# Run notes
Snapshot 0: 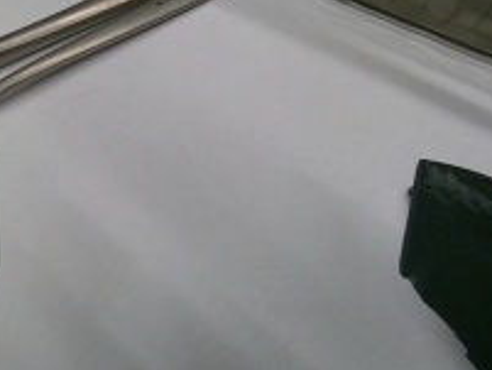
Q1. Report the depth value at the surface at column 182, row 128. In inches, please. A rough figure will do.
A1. 7

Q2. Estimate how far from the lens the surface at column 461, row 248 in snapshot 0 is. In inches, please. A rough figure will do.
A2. 4

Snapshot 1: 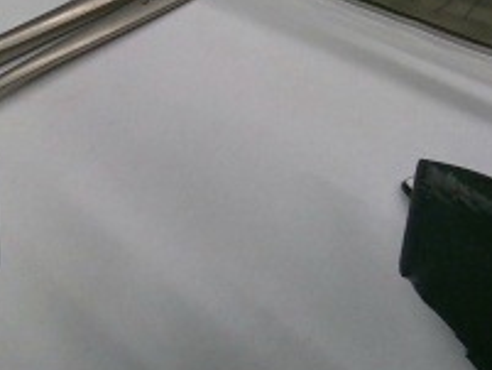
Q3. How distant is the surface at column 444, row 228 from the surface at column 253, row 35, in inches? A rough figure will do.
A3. 5

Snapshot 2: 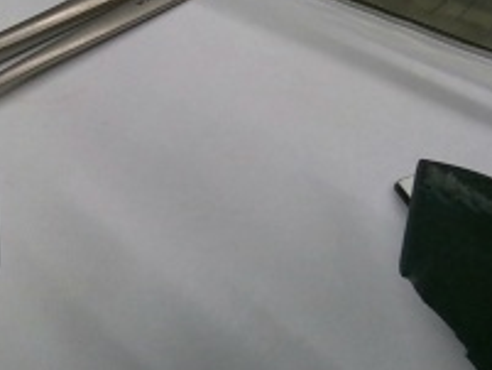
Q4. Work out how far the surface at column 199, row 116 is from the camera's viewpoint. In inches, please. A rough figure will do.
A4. 7

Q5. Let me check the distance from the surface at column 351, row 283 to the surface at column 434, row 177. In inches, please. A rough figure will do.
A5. 2

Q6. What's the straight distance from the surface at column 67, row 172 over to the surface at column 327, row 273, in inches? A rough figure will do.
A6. 3

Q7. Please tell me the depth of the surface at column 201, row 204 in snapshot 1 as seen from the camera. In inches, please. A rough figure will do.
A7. 6

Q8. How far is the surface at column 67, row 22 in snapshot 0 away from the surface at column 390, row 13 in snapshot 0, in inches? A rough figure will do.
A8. 5

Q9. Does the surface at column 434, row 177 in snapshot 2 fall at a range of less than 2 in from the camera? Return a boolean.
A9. false

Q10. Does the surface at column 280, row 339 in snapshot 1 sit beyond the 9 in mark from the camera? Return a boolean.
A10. false

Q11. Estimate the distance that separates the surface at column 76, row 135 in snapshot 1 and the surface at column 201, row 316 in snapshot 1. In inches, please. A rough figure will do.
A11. 3

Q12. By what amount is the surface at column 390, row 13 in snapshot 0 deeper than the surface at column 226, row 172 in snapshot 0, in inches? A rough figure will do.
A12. 2

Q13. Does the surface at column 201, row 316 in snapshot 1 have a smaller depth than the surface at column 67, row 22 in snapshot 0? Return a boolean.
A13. true

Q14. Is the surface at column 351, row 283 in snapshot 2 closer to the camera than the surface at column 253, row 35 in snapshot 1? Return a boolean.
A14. true

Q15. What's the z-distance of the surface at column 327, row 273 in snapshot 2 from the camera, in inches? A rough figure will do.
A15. 6

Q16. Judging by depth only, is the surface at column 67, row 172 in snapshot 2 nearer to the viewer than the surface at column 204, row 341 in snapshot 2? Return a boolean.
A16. false

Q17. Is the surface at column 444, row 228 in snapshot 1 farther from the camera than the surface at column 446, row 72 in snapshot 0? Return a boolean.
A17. false

